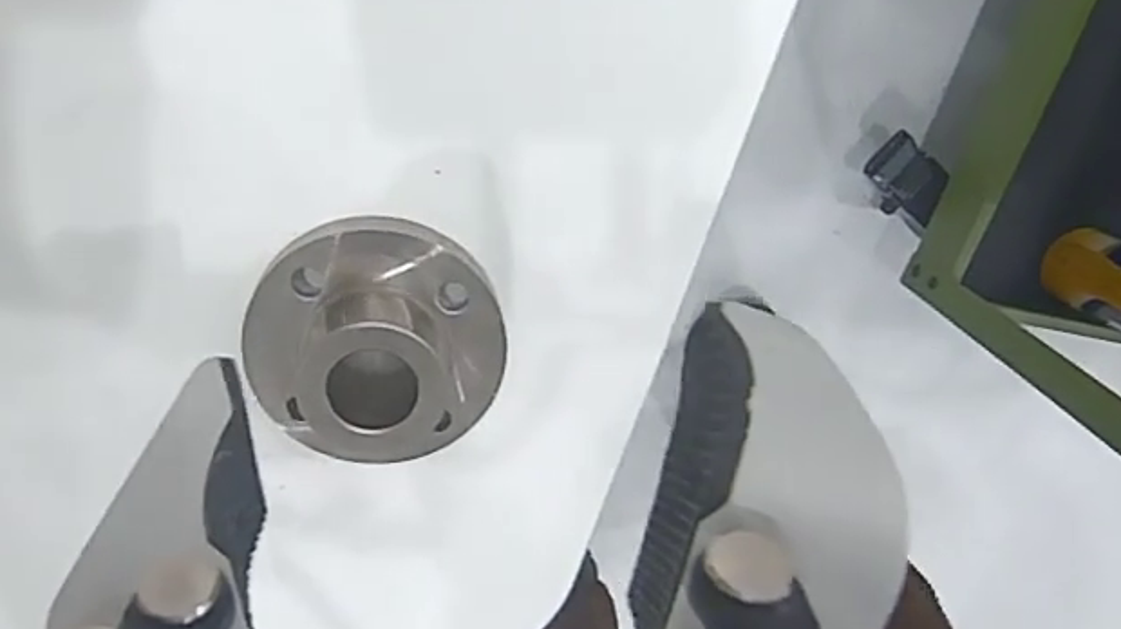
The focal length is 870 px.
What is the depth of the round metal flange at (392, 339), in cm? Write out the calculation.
Actual size ≈ 5.6 cm
Opposite edges: (241, 339), (505, 339)
Size in pixels = 505 - 241 = 264 px
Distance from the camera = focal length × actual size / size in pixels = 870 × 5.6 / 264 = 18.5 cm
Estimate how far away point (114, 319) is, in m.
0.186
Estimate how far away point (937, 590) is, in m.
1.071
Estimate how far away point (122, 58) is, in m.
0.160
